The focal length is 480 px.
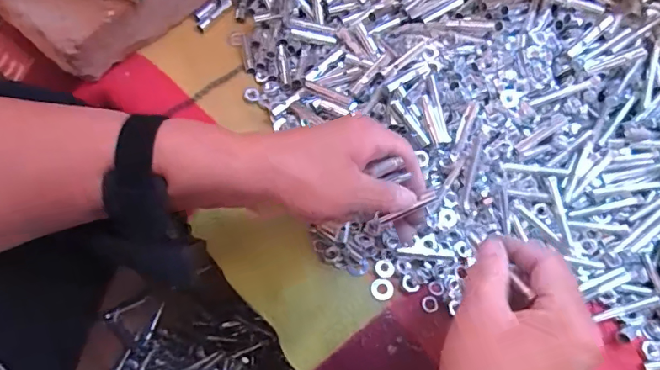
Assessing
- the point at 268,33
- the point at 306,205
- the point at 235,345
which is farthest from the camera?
the point at 235,345

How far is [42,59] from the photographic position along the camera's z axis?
0.445 m

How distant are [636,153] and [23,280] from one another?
0.505 m

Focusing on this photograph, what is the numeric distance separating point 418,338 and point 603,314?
0.139 meters

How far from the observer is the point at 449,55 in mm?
416

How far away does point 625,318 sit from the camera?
35.1 centimetres

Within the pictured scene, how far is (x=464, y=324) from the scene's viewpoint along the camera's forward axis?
0.259m

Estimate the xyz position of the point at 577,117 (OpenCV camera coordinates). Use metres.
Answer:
(0.202, -0.055, 0.389)

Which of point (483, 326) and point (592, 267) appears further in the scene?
point (592, 267)

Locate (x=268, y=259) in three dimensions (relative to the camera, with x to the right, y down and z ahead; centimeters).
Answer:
(-5.0, 6.0, 38.3)

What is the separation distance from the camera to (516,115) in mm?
385

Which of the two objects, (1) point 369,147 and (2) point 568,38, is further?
(2) point 568,38

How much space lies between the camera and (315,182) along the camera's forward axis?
0.286 meters

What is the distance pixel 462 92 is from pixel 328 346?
23.1 cm

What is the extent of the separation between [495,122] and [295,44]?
0.195 metres

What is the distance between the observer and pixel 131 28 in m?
0.424

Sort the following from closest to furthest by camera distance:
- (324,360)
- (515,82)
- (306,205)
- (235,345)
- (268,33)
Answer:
1. (306,205)
2. (324,360)
3. (515,82)
4. (268,33)
5. (235,345)

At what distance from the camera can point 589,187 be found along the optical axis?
0.382 meters

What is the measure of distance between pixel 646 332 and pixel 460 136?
0.201 meters

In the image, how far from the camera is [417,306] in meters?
0.354

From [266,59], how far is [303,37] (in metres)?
0.041

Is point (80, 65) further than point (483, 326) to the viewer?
Yes

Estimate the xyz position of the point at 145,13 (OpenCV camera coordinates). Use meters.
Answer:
(-0.165, -0.153, 0.428)
